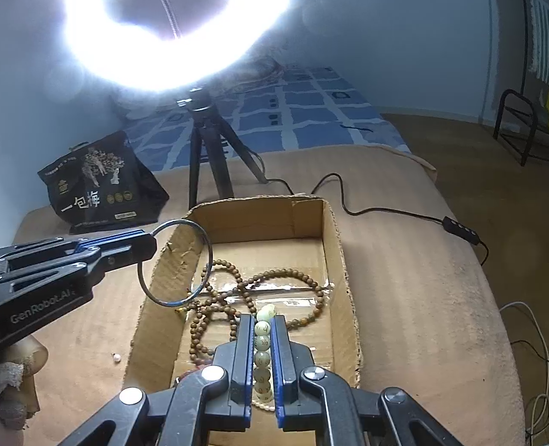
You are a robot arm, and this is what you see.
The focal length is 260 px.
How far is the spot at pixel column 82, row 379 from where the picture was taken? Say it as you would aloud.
twenty-one centimetres
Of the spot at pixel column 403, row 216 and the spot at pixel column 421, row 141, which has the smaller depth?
the spot at pixel column 403, row 216
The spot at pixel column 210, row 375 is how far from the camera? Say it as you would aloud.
seven centimetres
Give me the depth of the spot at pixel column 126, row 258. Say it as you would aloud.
fourteen centimetres
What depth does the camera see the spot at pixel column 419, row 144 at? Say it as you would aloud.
one hundred twenty centimetres
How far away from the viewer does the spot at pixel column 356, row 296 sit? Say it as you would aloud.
twenty-seven centimetres
